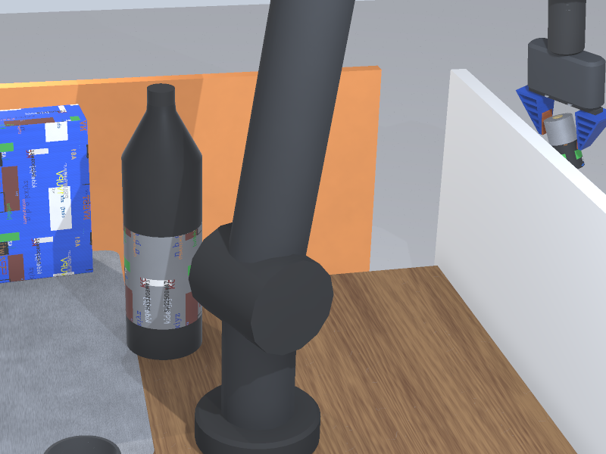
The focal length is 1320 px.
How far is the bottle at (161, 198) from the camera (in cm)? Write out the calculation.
True size ≈ 31.7 cm
Edges: (161, 83), (161, 359)
Size in the image = 359 − 83 = 276 px
Distance = focal length × true size / size in the image = 1320 × 31.7 / 276 = 151.6 cm
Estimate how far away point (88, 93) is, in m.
1.89
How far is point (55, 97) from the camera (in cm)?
187.6
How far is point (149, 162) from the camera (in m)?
1.40
